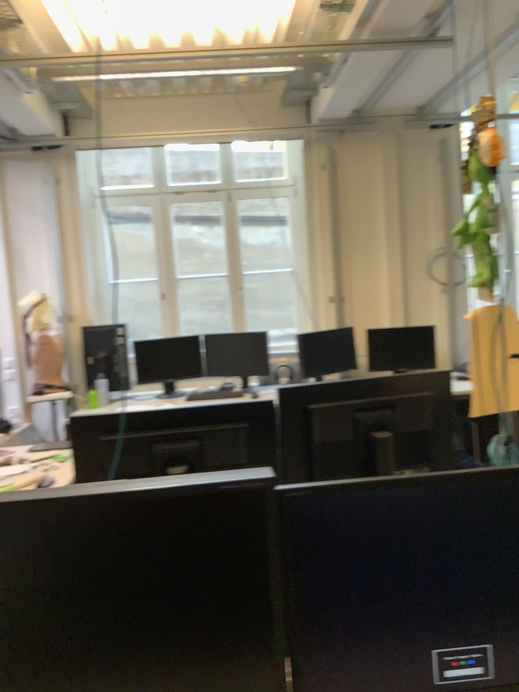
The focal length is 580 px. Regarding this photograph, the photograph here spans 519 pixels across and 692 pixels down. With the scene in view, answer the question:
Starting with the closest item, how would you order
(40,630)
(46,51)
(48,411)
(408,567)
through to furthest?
1. (40,630)
2. (408,567)
3. (46,51)
4. (48,411)

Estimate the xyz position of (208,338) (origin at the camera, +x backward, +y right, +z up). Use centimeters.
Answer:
(-482, -43, 5)

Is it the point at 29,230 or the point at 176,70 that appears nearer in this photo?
the point at 176,70

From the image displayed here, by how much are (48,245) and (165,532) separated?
4.35 metres

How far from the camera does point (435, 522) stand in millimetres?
930

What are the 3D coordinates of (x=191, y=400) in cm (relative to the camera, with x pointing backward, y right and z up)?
(-160, -19, -15)

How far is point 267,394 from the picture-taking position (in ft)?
5.35

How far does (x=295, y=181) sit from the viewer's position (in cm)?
496

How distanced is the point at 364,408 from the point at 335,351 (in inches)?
115

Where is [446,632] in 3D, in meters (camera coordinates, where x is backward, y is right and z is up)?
(-0.93, 0.30, -0.46)

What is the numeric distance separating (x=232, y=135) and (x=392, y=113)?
4.46ft

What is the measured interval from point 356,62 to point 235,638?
3365 mm

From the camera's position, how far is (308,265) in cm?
498

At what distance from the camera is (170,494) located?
2.78ft

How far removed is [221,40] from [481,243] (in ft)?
7.39

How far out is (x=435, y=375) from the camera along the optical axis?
69.0 inches

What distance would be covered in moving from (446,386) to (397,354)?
3.06 meters

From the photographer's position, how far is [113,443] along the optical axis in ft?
5.07

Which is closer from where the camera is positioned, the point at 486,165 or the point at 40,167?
the point at 486,165

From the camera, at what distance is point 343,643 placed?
92cm

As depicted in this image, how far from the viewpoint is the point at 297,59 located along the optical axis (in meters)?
3.28

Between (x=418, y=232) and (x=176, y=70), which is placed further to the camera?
(x=418, y=232)

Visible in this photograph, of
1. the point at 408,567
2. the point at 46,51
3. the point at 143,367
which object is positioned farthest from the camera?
the point at 143,367
